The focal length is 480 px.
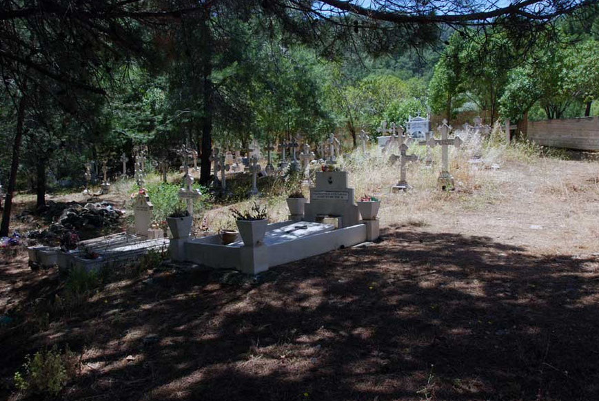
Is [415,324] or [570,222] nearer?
[415,324]

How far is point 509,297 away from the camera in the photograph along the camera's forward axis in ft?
14.9

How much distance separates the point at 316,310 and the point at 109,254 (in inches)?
156

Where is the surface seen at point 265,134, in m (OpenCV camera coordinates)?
(-1.40, -2.74, 20.12)

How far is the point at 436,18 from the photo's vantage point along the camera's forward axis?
521 cm

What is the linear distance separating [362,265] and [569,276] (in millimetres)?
2263

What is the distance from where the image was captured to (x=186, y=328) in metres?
4.48

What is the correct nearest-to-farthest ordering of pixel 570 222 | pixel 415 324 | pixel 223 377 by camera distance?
pixel 223 377, pixel 415 324, pixel 570 222

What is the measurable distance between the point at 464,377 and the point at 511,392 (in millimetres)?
303

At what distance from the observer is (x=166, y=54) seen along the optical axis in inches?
213

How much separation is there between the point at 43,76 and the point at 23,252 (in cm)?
549

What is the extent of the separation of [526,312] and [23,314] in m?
5.50

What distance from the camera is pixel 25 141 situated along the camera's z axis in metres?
13.0

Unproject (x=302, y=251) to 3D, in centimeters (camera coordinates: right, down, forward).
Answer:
(5, 68, 651)

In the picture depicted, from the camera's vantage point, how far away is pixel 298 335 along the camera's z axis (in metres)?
4.11

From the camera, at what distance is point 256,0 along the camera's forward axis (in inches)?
191

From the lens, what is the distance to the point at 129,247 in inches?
302

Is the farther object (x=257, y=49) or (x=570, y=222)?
(x=257, y=49)

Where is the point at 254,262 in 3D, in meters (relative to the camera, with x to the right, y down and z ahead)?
(-0.53, 0.73, 5.71)

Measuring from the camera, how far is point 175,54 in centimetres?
541

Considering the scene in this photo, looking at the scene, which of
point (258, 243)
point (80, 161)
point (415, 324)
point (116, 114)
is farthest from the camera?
point (80, 161)

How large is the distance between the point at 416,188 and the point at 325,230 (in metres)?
5.22

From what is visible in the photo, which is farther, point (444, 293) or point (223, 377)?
point (444, 293)
